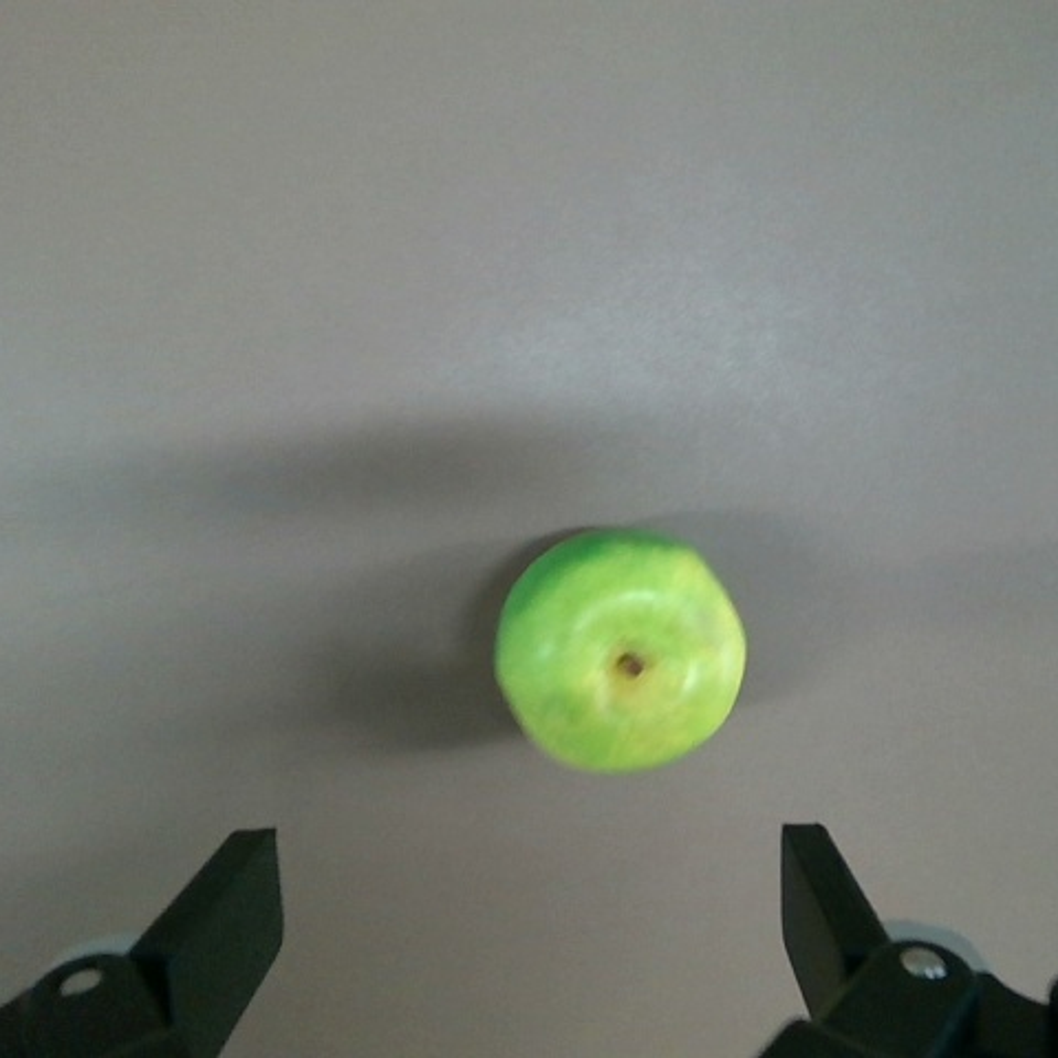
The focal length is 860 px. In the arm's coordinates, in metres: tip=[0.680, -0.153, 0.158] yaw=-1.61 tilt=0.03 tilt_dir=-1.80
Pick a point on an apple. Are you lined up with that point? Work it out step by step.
Apple: pixel (620, 649)
Going straight down, the gripper lands at: (540, 684)
Error right in the image: about 0.026 m
Error up in the image: about 0.010 m
Image right, in the arm's axes = (cos(yaw), sin(yaw)) = (cos(-1.61), sin(-1.61)) = (-0.039, -0.999)
Image up, in the arm's axes = (-sin(yaw), cos(yaw)) = (0.999, -0.039)
Move = error right * image right + error up * image up = 0.026 * (-0.039, -0.999) + 0.010 * (0.999, -0.039) = (0.009, -0.026) m
Goal = tip + move = (0.680, -0.153) + (0.009, -0.026) = (0.689, -0.179) m
Distance to move = sqrt(0.009^2 + (-0.026)^2) = 0.028 m
Lined up (within 0.02 m)? 0.028 >= 0.02, so no
